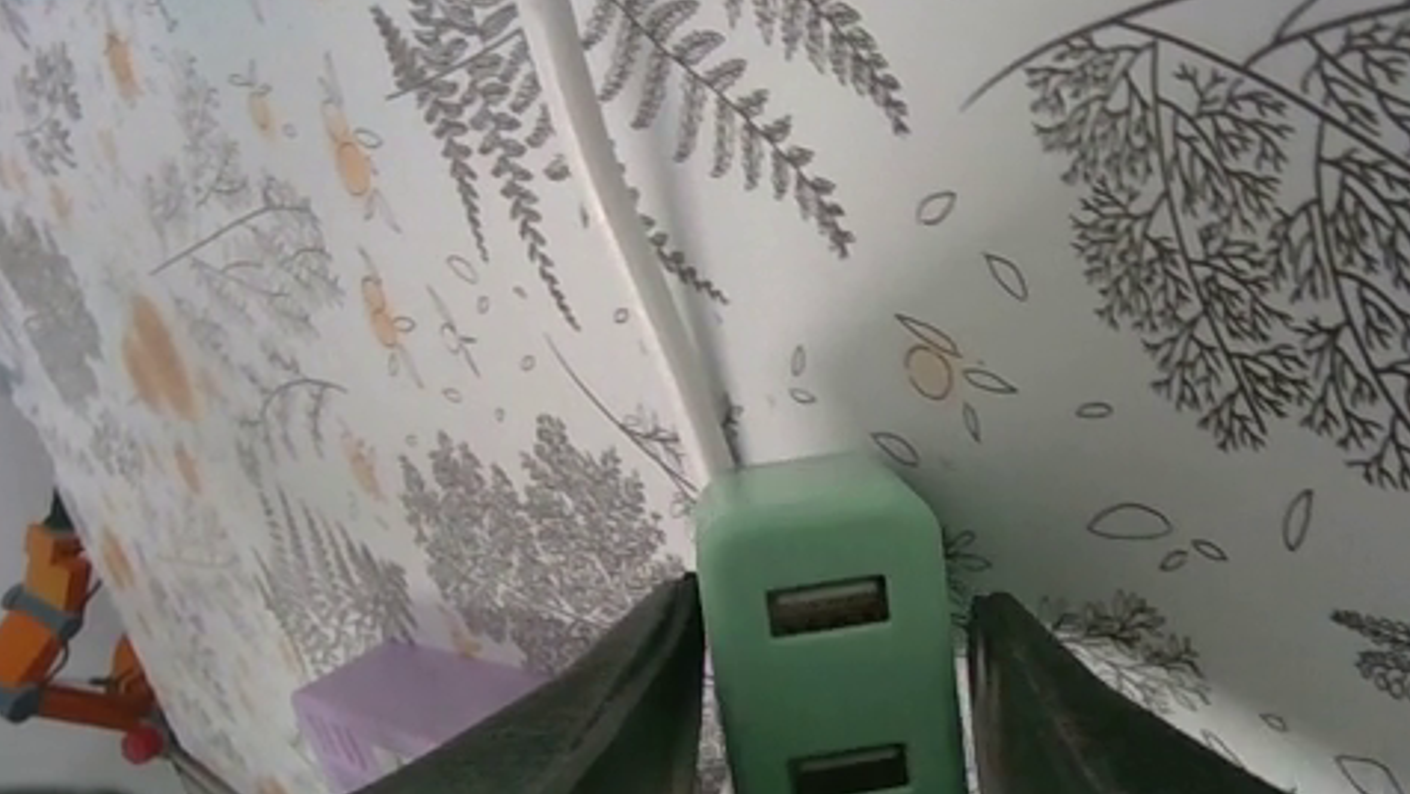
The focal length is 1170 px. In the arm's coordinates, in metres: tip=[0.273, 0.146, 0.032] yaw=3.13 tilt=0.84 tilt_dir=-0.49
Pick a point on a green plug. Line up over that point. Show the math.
Green plug: pixel (836, 706)
Where the gripper would land: (938, 551)
Offset right in the picture ≈ 0.015 m (measured in the arm's xy plane; from this camera angle, the point appears left of the landing spot)
Offset up in the picture ≈ 0.002 m
Picture right, in the arm's axes = (cos(yaw), sin(yaw)) = (cos(3.13), sin(3.13)) = (-1.000, 0.012)
Picture up, in the arm's axes = (-sin(yaw), cos(yaw)) = (-0.012, -1.000)
Move = offset right * picture right + offset up * picture up = 0.015 * (-1.000, 0.012) + 0.002 * (-0.012, -1.000) = (-0.015, -0.002) m
New position = tip + move = (0.273, 0.146) + (-0.015, -0.002) = (0.258, 0.144) m
Length of the move = sqrt((-0.015)^2 + (-0.002)^2) = 0.015 m
Lined up before moving (within 0.02 m)? 0.015 < 0.02, so yes
